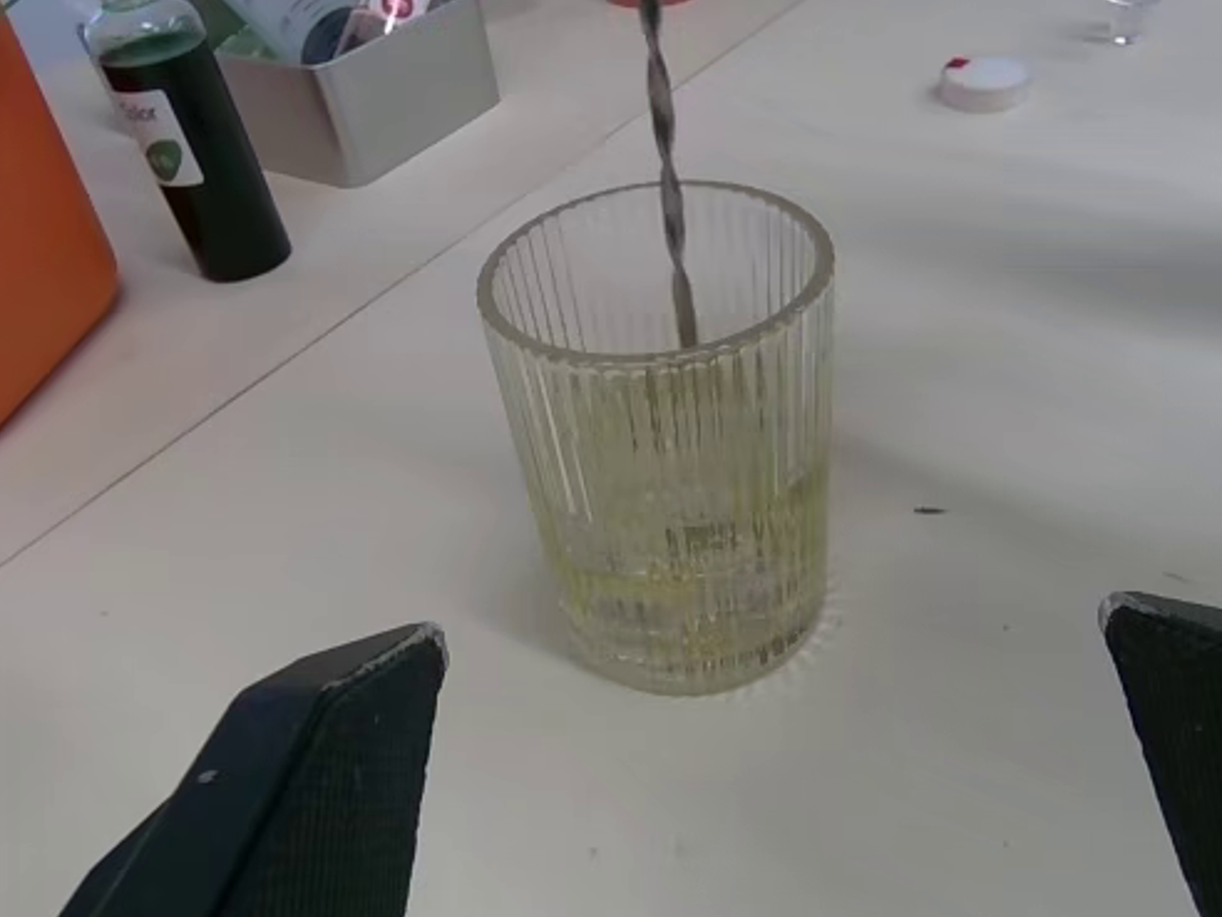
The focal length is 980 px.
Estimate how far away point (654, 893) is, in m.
0.200
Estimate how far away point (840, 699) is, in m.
0.229
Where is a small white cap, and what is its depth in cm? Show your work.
Location: (982, 83)
Edges: (937, 85), (1027, 85)
Size in the image = 1027 − 937 = 90 px
True size ≈ 3.9 cm
Distance from the camera = focal length × true size / size in the image = 980 × 3.9 / 90 = 42.5 cm
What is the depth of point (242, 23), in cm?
47.4
